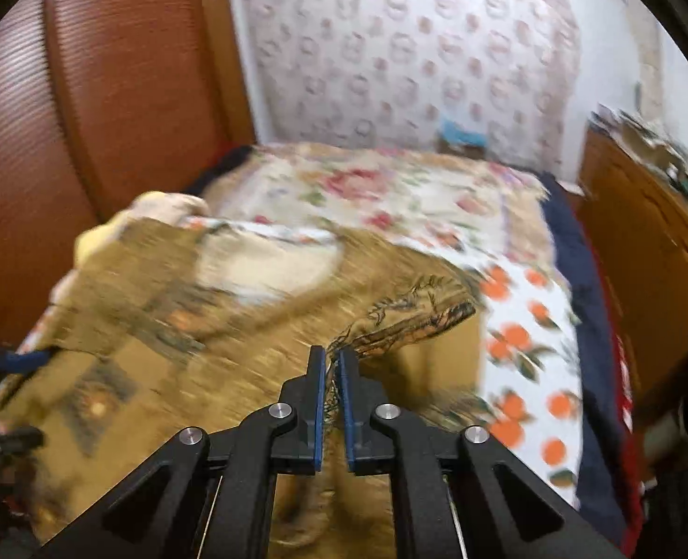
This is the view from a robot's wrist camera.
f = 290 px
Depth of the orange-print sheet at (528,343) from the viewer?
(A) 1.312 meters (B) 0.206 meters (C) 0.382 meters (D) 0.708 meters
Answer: (B)
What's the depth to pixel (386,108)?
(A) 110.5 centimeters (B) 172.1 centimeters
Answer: (B)
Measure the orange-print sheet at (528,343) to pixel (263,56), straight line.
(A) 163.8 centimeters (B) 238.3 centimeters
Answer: (B)
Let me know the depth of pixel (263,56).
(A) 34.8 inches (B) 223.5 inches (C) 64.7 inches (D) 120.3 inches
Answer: (C)
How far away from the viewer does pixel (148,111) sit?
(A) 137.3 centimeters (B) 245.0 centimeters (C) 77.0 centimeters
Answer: (C)
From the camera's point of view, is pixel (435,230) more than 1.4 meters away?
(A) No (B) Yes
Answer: (A)
